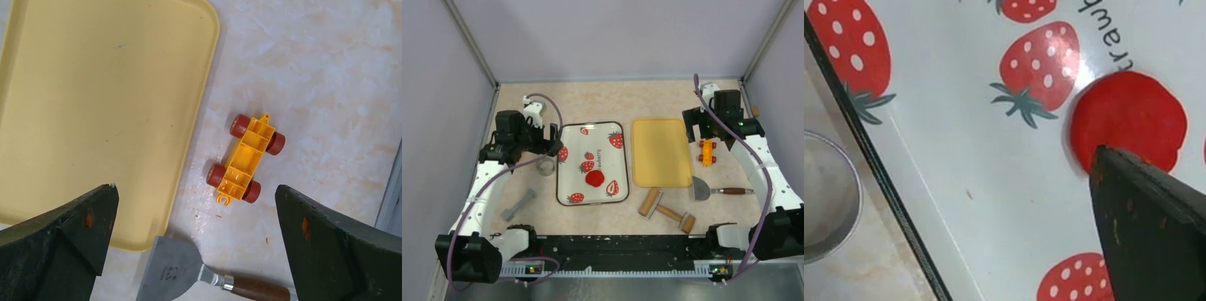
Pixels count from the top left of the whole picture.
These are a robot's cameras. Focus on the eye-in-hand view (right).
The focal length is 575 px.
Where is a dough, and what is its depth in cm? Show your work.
Location: (1129, 121)
Edges: (1069, 123), (1186, 119)
Size in pixels = √((1186 - 1069)² + (123 - 119)²) = 117 px
Physical size ≈ 7.0 cm
Depth = focal length · physical size / size in pixels = 575 · 7.0 / 117 = 34.4 cm
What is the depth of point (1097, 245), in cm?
34.0
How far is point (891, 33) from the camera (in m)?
0.33
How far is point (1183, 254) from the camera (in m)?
0.10
